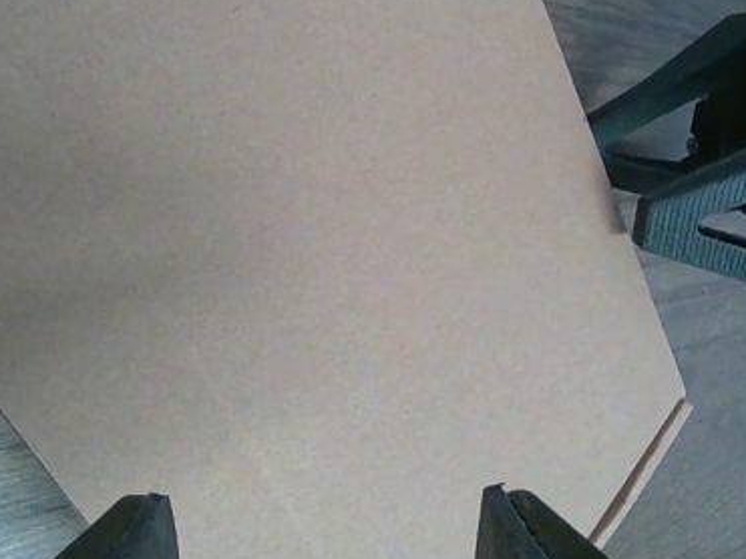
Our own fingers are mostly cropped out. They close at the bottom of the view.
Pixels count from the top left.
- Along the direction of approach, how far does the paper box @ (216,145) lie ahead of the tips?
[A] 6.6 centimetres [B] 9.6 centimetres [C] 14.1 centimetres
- A
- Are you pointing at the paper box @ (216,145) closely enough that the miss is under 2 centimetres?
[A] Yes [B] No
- B
